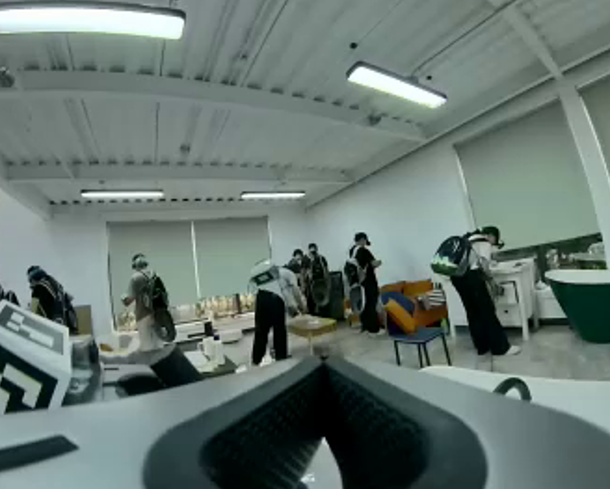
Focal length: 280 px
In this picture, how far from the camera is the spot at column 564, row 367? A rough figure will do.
156 centimetres
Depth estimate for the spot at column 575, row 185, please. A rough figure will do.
211 centimetres
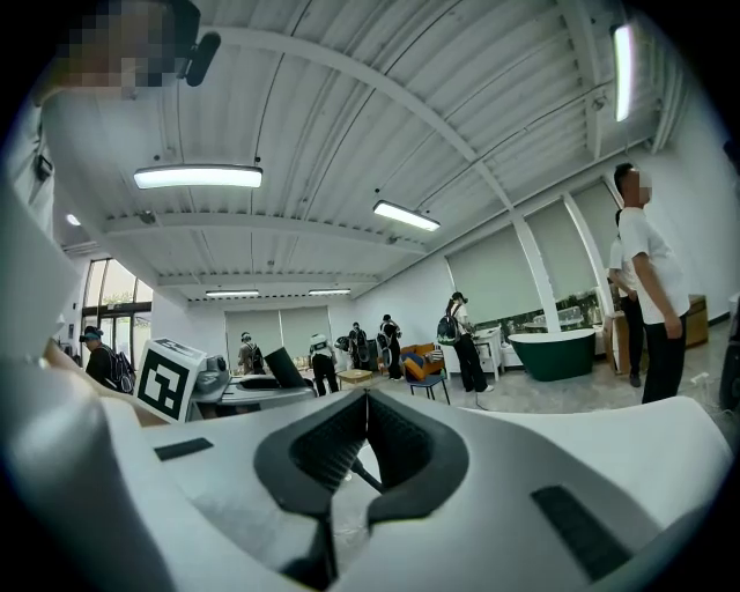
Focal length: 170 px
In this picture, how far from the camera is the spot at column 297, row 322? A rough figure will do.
421 centimetres
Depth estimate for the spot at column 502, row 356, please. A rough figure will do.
241 centimetres
